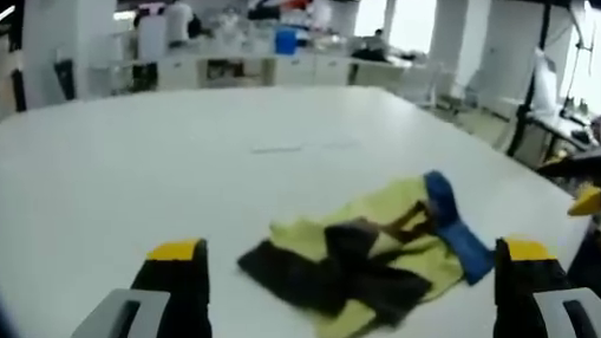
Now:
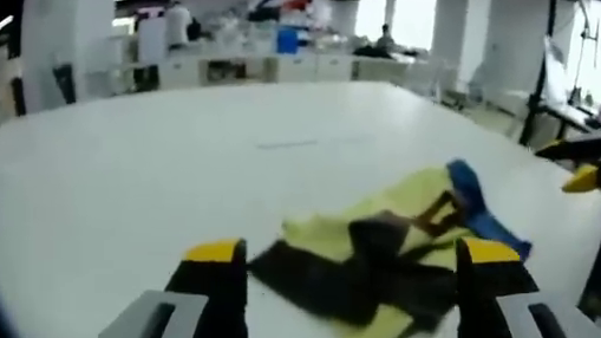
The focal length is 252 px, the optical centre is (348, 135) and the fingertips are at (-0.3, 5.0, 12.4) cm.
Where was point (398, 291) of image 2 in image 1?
[368, 289]
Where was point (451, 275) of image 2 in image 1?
[417, 278]
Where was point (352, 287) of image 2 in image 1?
[322, 285]
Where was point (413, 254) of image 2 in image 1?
[383, 258]
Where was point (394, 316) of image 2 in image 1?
[360, 310]
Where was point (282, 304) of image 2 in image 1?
[268, 296]
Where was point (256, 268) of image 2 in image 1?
[246, 265]
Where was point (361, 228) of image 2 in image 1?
[335, 233]
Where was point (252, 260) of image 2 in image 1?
[240, 257]
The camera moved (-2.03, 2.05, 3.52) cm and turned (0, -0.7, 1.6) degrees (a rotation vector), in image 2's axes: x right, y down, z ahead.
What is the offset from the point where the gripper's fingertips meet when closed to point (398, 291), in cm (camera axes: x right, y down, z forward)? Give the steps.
In image 1: (368, 289)
Lens distortion: too large to triangulate
Depth by eye ≈ 20.1 cm
Right of the camera ≈ 4.7 cm
Down from the camera ≈ 14.7 cm
From the fingertips = (right, down, depth) − fingertips = (4.7, 14.7, 20.1) − (-0.3, 5.0, 12.4) = (5.0, 9.7, 7.7) cm
Between the fingers? no
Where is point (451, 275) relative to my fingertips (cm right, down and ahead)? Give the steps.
In image 1: (417, 278)
Lens distortion: too large to triangulate
Depth by eye ≈ 23.1 cm
Right of the camera ≈ 11.5 cm
Down from the camera ≈ 15.6 cm
From the fingertips = (right, down, depth) − fingertips = (11.5, 15.6, 23.1) − (-0.3, 5.0, 12.4) = (11.8, 10.6, 10.7) cm
Between the fingers? no
